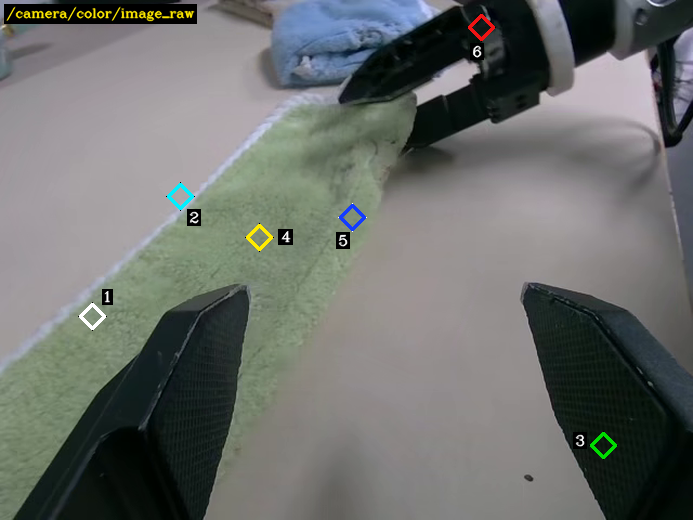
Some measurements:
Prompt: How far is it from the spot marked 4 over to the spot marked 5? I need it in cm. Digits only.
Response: 5.0

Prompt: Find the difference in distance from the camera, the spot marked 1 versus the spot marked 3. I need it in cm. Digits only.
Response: 12.0

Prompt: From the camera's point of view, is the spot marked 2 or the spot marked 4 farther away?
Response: spot marked 2

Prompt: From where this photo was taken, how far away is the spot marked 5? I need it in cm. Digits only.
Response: 23.0

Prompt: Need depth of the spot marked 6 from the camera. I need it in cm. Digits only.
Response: 21.0

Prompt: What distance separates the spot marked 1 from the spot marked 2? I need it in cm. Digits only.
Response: 9.6

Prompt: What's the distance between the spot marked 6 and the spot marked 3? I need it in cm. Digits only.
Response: 20.4

